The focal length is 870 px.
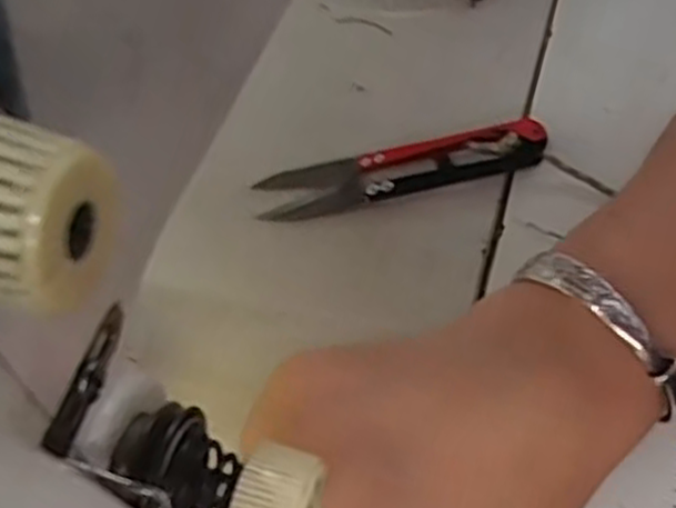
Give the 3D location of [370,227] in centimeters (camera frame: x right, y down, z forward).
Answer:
(1.2, -1.0, 31.3)

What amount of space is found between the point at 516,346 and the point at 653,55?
0.575ft

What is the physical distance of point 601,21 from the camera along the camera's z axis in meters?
0.35

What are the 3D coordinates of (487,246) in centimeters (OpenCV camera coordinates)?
(5.4, -0.3, 31.0)

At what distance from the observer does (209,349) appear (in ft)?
0.97

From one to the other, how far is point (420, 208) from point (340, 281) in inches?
1.61

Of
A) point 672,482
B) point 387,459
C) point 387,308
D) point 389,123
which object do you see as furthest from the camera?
point 389,123

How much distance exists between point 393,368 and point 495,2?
202 mm

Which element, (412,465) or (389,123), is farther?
(389,123)

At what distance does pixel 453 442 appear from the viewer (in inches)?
7.95

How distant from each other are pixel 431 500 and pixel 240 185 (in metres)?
0.17

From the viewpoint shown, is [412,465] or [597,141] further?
[597,141]

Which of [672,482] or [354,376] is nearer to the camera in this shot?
[354,376]

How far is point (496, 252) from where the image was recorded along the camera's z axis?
31.0 cm

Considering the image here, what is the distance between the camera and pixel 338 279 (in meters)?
0.31

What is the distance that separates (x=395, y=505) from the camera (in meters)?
0.19

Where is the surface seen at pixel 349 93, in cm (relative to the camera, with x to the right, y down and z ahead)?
(0.4, -6.3, 34.7)

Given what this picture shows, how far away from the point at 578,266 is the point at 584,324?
0.02 meters

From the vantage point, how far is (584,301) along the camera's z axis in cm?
21.8

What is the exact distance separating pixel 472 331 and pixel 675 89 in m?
0.16

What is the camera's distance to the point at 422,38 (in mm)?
355

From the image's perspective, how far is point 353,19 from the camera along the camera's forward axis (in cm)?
36.4

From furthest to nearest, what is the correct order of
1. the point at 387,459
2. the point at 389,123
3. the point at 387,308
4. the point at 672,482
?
the point at 389,123 > the point at 387,308 > the point at 672,482 > the point at 387,459
